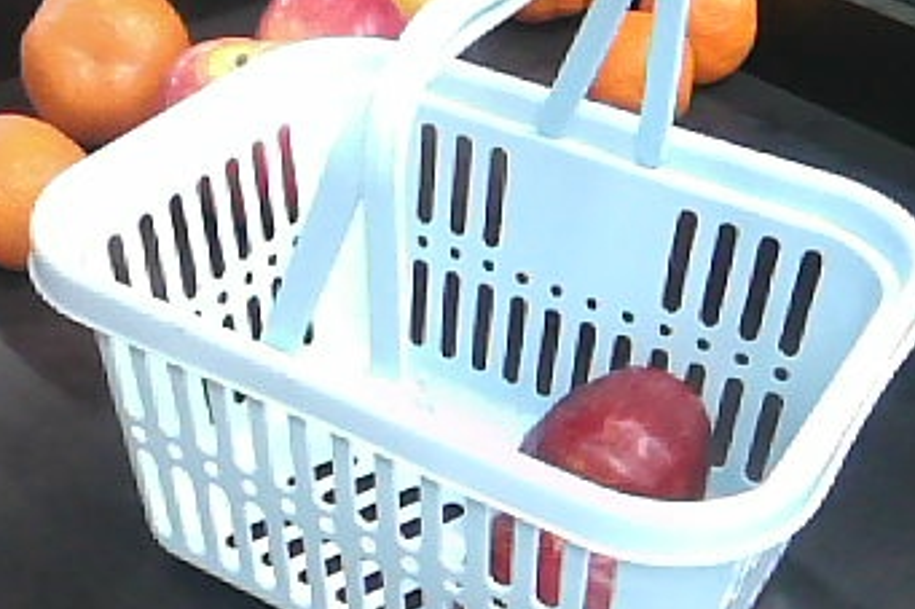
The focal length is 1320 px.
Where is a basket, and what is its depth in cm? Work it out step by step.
Pixel: (771, 210)
Edges: (210, 572), (787, 162)
Span in pixels = √((787 − 210)² + (572 − 162)²) = 708 px
Physical span ≈ 26.0 cm
Distance from the camera = focal length × physical span ÷ span in pixels = 1320 × 26.0 ÷ 708 = 48.5 cm
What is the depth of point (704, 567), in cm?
37.8
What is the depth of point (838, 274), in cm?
46.7
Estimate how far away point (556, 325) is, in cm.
58.0
